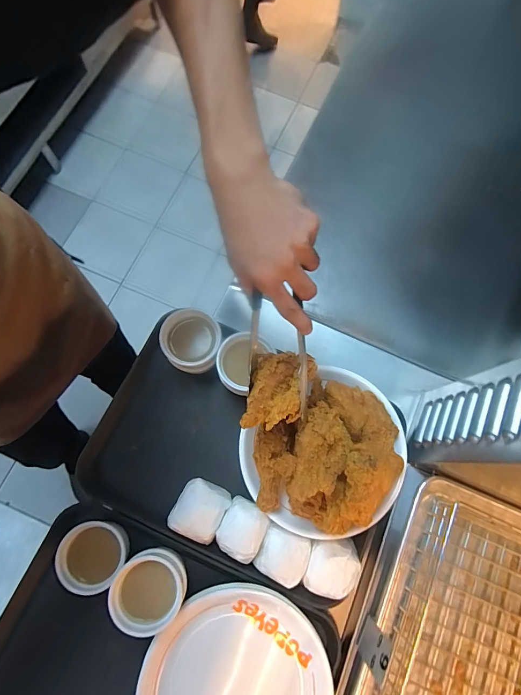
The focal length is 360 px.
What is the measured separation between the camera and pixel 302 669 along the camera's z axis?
418 millimetres

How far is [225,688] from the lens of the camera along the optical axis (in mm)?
419

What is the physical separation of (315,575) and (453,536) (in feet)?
0.629

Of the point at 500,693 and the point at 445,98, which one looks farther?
the point at 445,98

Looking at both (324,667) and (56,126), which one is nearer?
(324,667)

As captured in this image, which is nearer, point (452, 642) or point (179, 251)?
point (452, 642)

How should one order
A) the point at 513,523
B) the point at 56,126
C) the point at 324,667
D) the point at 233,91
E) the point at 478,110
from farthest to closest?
the point at 56,126
the point at 478,110
the point at 513,523
the point at 324,667
the point at 233,91

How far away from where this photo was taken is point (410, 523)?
46.8cm

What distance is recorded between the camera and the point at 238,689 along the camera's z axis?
16.49 inches

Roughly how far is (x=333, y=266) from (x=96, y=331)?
0.463m

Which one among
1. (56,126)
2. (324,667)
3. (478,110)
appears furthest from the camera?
(56,126)

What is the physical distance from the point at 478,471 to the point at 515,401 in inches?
6.78

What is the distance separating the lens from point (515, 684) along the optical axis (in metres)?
0.408

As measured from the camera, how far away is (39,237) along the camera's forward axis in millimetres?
525

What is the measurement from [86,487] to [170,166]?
4.845 feet

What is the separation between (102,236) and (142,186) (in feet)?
0.892

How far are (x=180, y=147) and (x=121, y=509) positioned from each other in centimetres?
156.7

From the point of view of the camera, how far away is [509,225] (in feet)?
2.575

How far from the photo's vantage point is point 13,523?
118.8 cm

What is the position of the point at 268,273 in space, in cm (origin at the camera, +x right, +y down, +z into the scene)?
(0.8, -6.5, 32.8)

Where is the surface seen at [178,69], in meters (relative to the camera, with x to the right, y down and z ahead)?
(-0.364, -1.238, 1.719)

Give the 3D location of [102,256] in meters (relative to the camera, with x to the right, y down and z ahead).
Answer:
(-0.632, -0.359, 1.485)

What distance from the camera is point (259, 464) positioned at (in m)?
0.445
